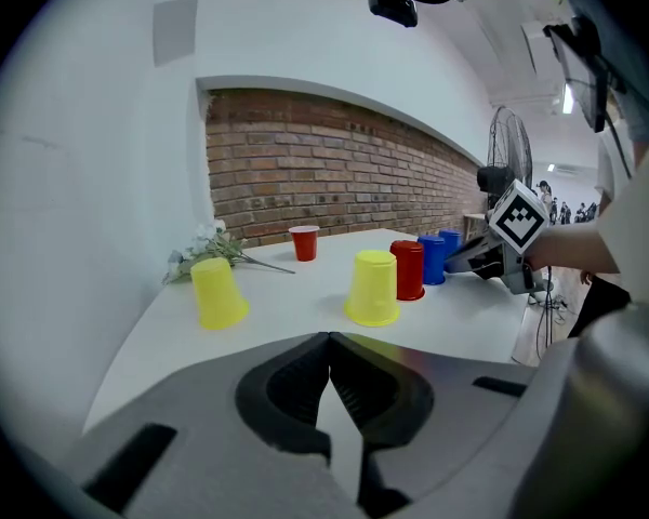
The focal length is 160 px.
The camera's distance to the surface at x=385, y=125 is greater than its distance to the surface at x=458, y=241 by 21.3 inches.
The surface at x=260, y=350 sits 3.0 inches from the camera.
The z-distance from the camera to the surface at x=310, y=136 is 26.7 inches.
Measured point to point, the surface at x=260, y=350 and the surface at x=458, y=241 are 15.2 inches apart.
